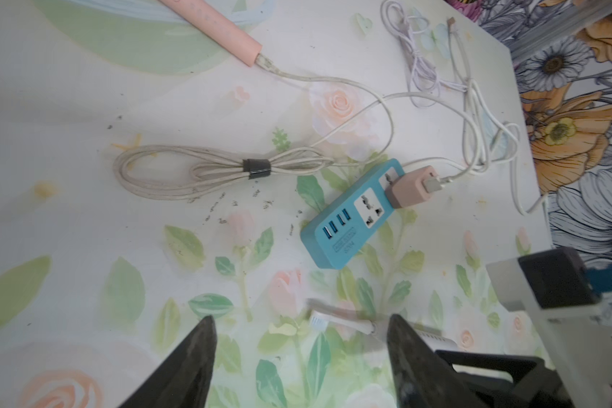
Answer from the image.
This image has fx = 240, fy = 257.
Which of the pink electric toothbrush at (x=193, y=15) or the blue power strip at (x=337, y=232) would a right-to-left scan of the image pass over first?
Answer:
The blue power strip
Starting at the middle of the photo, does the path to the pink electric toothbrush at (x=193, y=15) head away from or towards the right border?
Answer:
Away from
